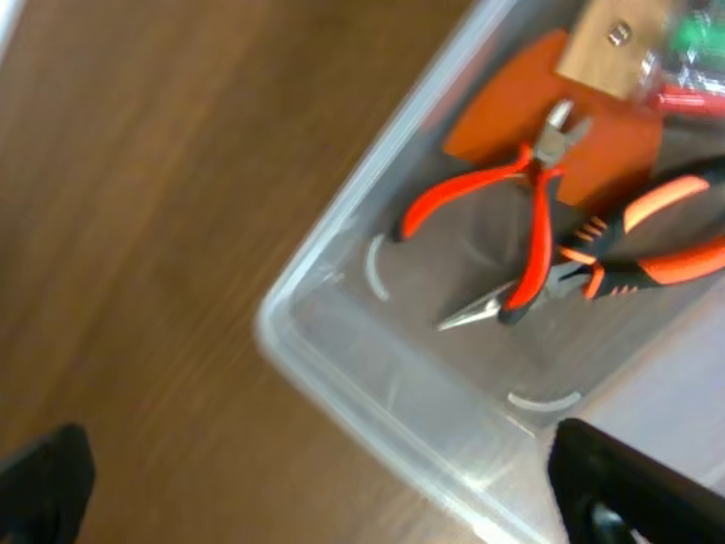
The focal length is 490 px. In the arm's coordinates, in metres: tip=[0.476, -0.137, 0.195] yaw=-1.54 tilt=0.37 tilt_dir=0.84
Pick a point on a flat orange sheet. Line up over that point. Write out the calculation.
Flat orange sheet: pixel (610, 129)
Where the gripper would land: (417, 265)
Gap right in the picture ≈ 0.091 m
Gap up in the picture ≈ 0.076 m
Picture right, in the arm's axes = (cos(yaw), sin(yaw)) = (cos(-1.54), sin(-1.54)) = (0.031, -1.000)
Picture up, in the arm's axes = (-sin(yaw), cos(yaw)) = (1.000, 0.031)
Move = gap right · picture right + gap up · picture up = 0.091 · (0.031, -1.000) + 0.076 · (1.000, 0.031) = (0.079, -0.089) m
Goal = tip + move = (0.476, -0.137) + (0.079, -0.089) = (0.555, -0.226) m
Distance to move = √(0.079² + (-0.089)²) = 0.119 m
Lined up already (within 0.02 m)? 0.119 ≥ 0.02, so no
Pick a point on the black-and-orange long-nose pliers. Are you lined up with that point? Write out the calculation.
Black-and-orange long-nose pliers: pixel (663, 259)
Where the gripper would land: (417, 265)
Gap right in the picture ≈ 0.122 m
Gap up in the picture ≈ 0.013 m
Picture right, in the arm's axes = (cos(yaw), sin(yaw)) = (cos(-1.54), sin(-1.54)) = (0.031, -1.000)
Picture up, in the arm's axes = (-sin(yaw), cos(yaw)) = (1.000, 0.031)
Move = gap right · picture right + gap up · picture up = 0.122 · (0.031, -1.000) + 0.013 · (1.000, 0.031) = (0.017, -0.122) m
Goal = tip + move = (0.476, -0.137) + (0.017, -0.122) = (0.493, -0.259) m
Distance to move = √(0.017² + (-0.122)²) = 0.123 m
Lined up (within 0.02 m)? 0.123 ≥ 0.02, so no
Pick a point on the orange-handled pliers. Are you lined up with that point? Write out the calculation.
Orange-handled pliers: pixel (542, 231)
Where the gripper would land: (417, 265)
Gap right in the picture ≈ 0.065 m
Gap up in the picture ≈ 0.024 m
Picture right, in the arm's axes = (cos(yaw), sin(yaw)) = (cos(-1.54), sin(-1.54)) = (0.031, -1.000)
Picture up, in the arm's axes = (-sin(yaw), cos(yaw)) = (1.000, 0.031)
Move = gap right · picture right + gap up · picture up = 0.065 · (0.031, -1.000) + 0.024 · (1.000, 0.031) = (0.026, -0.064) m
Goal = tip + move = (0.476, -0.137) + (0.026, -0.064) = (0.502, -0.201) m
Distance to move = √(0.026² + (-0.064)²) = 0.069 m
Lined up (within 0.02 m)? 0.069 ≥ 0.02, so no
